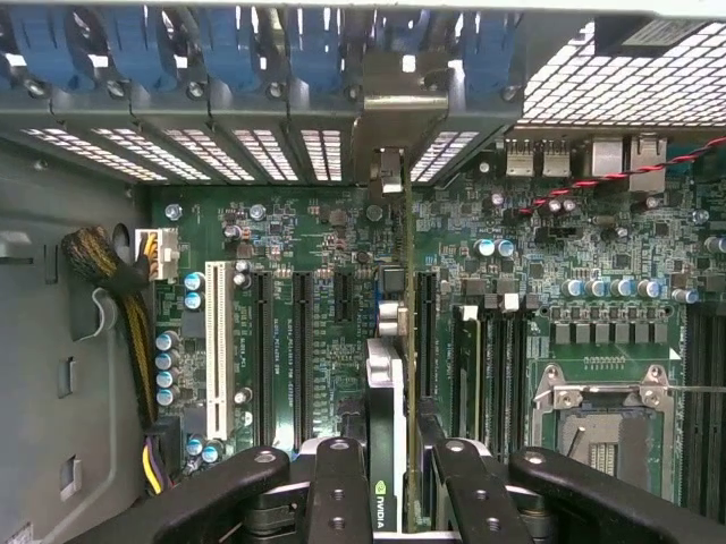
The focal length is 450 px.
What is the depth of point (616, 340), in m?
0.224
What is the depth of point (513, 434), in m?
0.227
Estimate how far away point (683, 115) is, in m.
0.173
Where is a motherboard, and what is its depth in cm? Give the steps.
Pixel: (556, 314)
Opposite edges: (155, 298), (706, 335)
Apparent span = sqrt((706 - 155)^2 + (335 - 298)^2) = 552 px
Real span: about 28.1 cm
Distance = focal length * real span / apparent span = 450 * 28.1 / 552 = 22.9 cm
